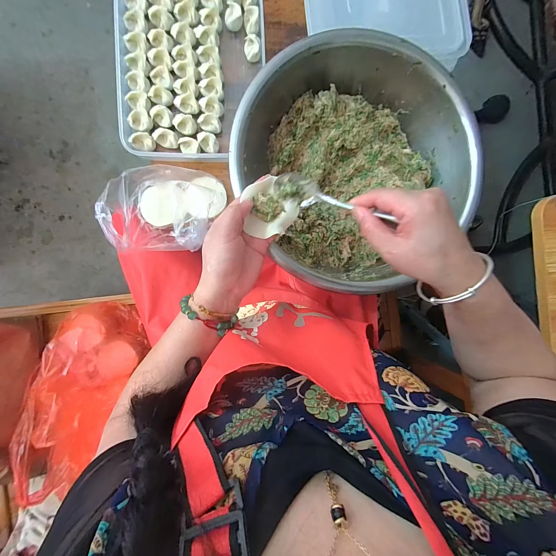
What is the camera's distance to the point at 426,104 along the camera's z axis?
44.6 cm

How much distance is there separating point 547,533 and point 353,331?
0.672 feet

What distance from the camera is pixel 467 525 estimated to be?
146 millimetres

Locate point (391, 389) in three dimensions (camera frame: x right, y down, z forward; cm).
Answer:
(10.3, 10.2, 23.7)

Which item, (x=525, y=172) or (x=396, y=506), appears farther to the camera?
(x=525, y=172)

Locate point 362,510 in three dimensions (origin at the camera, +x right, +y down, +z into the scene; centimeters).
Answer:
(5.3, 14.6, 16.3)

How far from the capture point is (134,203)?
0.438m

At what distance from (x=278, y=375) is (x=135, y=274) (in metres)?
0.389

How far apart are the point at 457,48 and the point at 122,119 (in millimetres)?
585

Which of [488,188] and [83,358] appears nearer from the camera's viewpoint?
[83,358]

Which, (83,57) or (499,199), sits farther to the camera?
(499,199)

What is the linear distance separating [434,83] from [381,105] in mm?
89

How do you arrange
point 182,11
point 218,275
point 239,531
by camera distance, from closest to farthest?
point 239,531 → point 218,275 → point 182,11

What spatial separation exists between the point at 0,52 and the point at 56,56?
0.182 meters

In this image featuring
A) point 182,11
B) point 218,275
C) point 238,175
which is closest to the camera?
point 218,275

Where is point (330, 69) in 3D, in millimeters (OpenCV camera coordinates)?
(95, -375, 467)

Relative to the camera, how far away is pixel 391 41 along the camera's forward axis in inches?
15.50

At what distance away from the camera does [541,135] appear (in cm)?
123.2

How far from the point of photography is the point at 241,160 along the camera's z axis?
1.239 feet

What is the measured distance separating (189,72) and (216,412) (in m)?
0.556

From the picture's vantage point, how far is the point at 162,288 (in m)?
0.497

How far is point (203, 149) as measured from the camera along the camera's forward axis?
0.480m

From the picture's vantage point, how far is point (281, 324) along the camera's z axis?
354 mm
